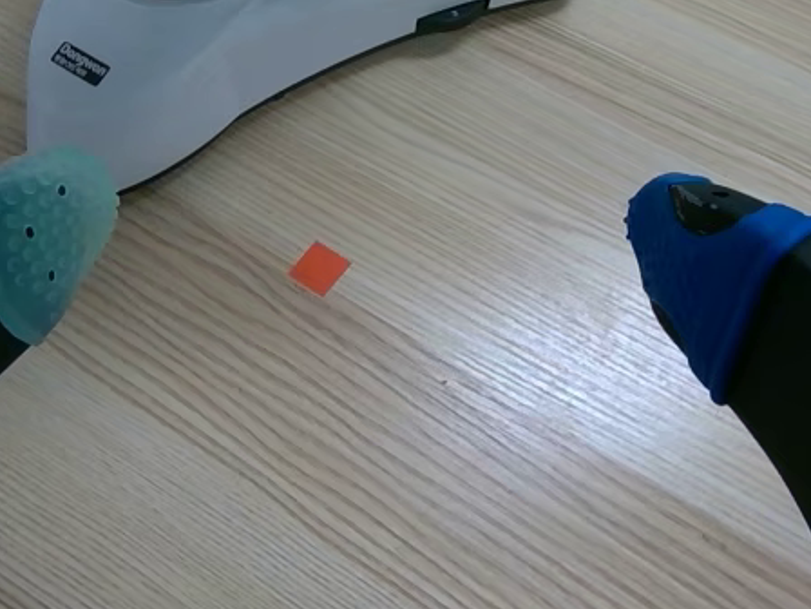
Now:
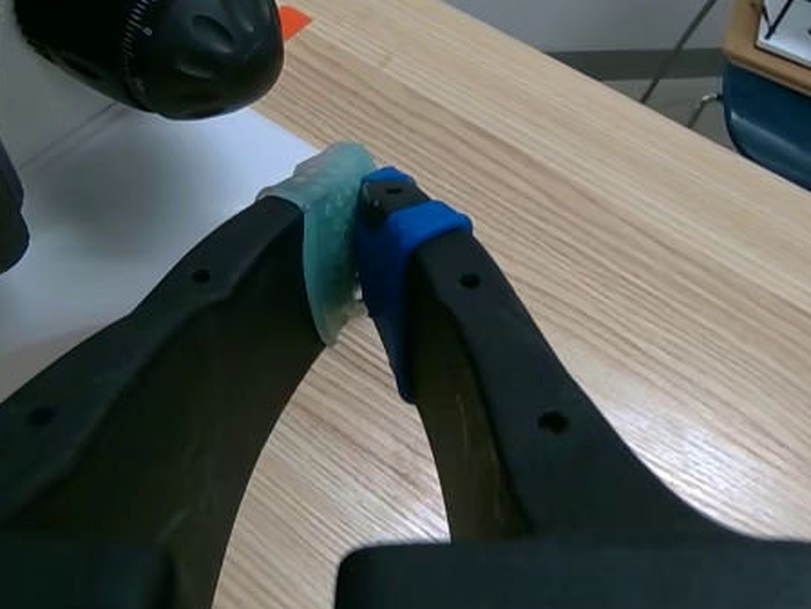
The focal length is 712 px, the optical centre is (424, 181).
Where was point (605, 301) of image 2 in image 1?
[725, 1]
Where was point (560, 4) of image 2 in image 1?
out of view
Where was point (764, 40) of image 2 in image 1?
out of view
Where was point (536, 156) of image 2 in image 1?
out of view
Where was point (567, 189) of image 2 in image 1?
out of view
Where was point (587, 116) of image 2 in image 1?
out of view
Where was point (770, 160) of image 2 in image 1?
out of view
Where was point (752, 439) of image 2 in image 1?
out of view
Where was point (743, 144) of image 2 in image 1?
out of view
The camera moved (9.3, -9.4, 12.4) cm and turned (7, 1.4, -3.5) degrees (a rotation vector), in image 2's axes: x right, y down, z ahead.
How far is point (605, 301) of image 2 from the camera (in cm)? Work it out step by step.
Match in image 1: (725, 1)
Lens distortion: small
Corrected for the turn = (725, 1) rotated by (-7, -1.4, 3.5) degrees = (706, 110)
Disparity in y = 110 - 301 = -191 px
Pixels from centre = 110 - 181 = -71 px
Depth = (focal length * move down - pixels from centre * move ahead) / disparity = (712 * (-9.4) - (-71) * 12.4) / (-191) = (-6692.8 - (-880.4)) / (-191) = -5812.4 / (-191) = 30.4 cm
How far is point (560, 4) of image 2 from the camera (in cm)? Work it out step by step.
Match in image 1: out of view, so can't triangulate
Estimated depth ≈ 127.6 cm
